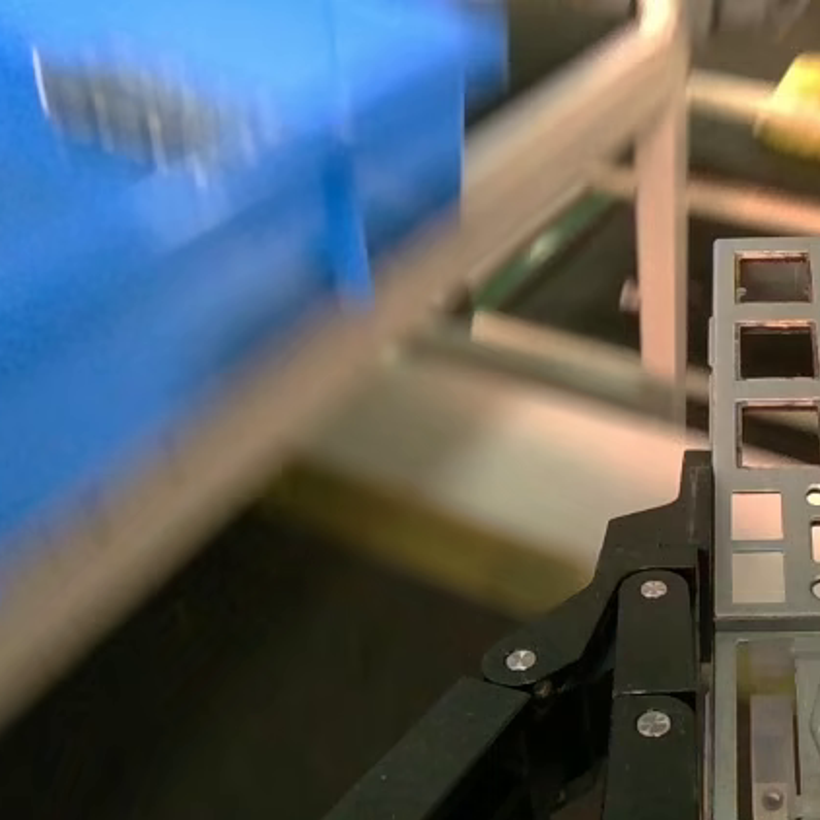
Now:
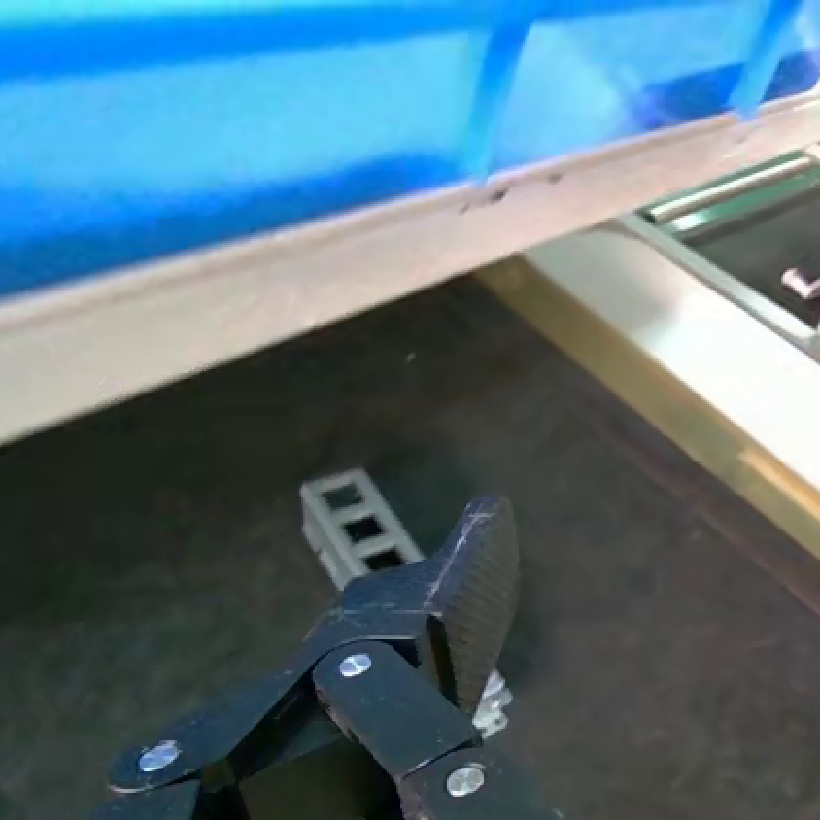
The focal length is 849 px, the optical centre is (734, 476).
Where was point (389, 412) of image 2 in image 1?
[182, 693]
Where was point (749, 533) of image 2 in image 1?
hidden
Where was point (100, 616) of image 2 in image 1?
out of view
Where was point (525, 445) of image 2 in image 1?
[343, 668]
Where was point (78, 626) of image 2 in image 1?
out of view
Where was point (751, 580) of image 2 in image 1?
hidden
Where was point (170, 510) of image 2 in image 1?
out of view
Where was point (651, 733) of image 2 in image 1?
out of view
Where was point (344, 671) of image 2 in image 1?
on the gripper
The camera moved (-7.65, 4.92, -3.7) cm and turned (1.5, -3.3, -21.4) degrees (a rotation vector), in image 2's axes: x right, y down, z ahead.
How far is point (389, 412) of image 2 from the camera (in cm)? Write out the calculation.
Same point in image 1: (182, 693)
Lens distortion: small
Corrected for the turn = (182, 693) rotated by (-1.5, 3.3, 21.4) degrees = (203, 507)
Shift in x = 203 - 389 = -186 px
Pixels from centre = 203 - 734 = -531 px
Depth = (focal length × move right - pixels from centre × move ahead) / shift = (849 × (-7.65) - (-531) × (-3.7)) / (-186) = (-6494.85 - 1964.7) / (-186) = -8459.55 / (-186) = 45.5 cm
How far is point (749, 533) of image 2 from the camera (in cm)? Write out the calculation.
Same point in image 1: hidden, so can't triangulate
Depth by eye ≈ 43.7 cm
